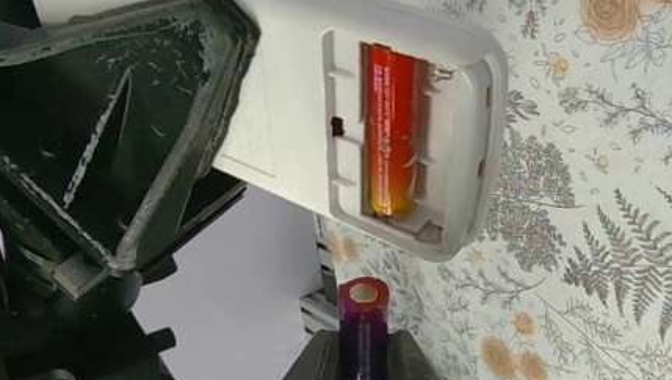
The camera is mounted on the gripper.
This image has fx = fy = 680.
What's the range from the camera to point (x=633, y=60)? (Unit: millimetres) Use a full sentence.
Answer: From the viewpoint of this photo, point (x=633, y=60) is 385 mm away.
Could you estimate how far point (x=429, y=108) is from the camera? (Unit: millimetres) Tell me briefly.
Answer: Point (x=429, y=108) appears at a camera distance of 137 mm.
Guess how far point (x=202, y=154) is from the lens. (Unit: millimetres) Tell me briefly.
Answer: The distance from the camera to point (x=202, y=154) is 167 mm.
Along the viewing direction, how far away is point (x=536, y=77)? (Unit: millimetres) Tell me briefly.
Answer: Point (x=536, y=77) lies at roughly 449 mm from the camera.
Need the camera-distance difference: point (x=58, y=330) minus point (x=309, y=183). (Unit: millimetres) Use a full sentence.
Answer: The depth offset of point (x=58, y=330) relative to point (x=309, y=183) is 115 mm.
